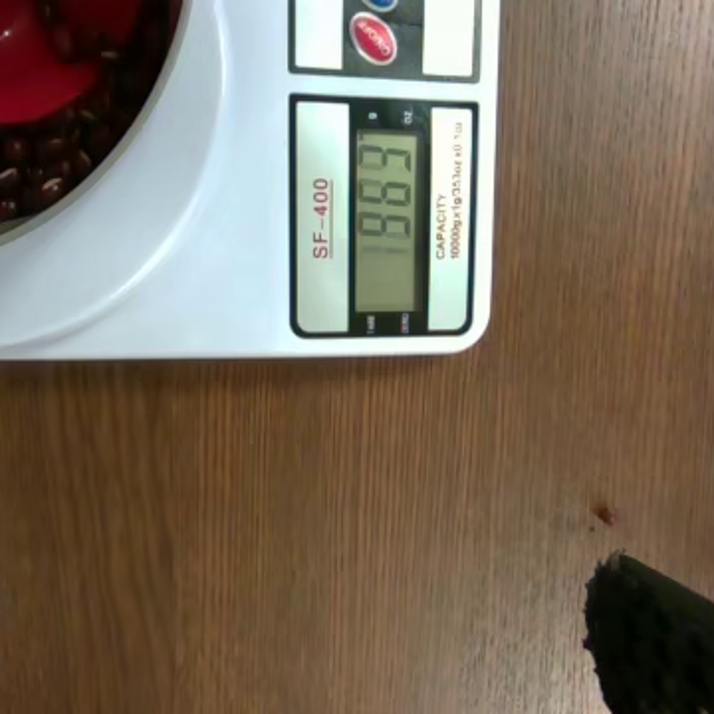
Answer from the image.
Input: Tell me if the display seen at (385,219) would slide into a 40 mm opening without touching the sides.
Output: yes
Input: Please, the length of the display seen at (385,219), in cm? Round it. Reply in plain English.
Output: In the real world, the longest dimension of the display seen at (385,219) is about 5 cm.
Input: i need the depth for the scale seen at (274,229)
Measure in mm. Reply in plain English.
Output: The range from the camera to the scale seen at (274,229) is 183 mm.
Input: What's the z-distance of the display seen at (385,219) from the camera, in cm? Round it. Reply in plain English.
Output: The distance from the camera to the display seen at (385,219) is 19 cm.
